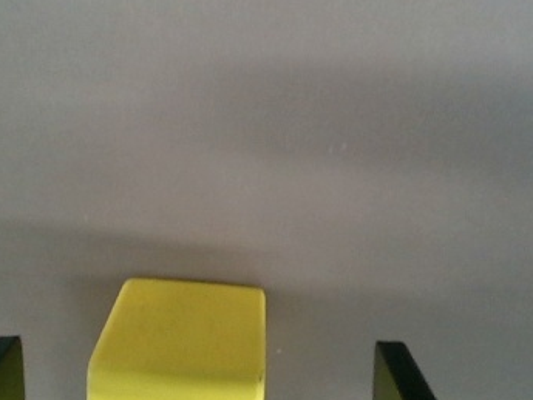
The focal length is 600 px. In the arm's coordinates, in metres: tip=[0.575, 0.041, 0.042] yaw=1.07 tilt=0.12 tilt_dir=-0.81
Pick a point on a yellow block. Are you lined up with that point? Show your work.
Yellow block: pixel (179, 393)
Where the gripper would land: (207, 332)
Gap right in the image: about -0.006 m
Gap up in the image: about -0.008 m
Image right, in the arm's axes = (cos(yaw), sin(yaw)) = (cos(1.07), sin(1.07)) = (0.480, 0.877)
Image up, in the arm's axes = (-sin(yaw), cos(yaw)) = (-0.877, 0.480)
Move = gap right * image right + gap up * image up = -0.006 * (0.480, 0.877) + (-0.008) * (-0.877, 0.480) = (0.004, -0.009) m
New position = tip + move = (0.575, 0.041) + (0.004, -0.009) = (0.579, 0.032) m
Distance to move = sqrt(0.004^2 + (-0.009)^2) = 0.010 m
Lined up (within 0.02 m)? 0.010 < 0.02, so yes
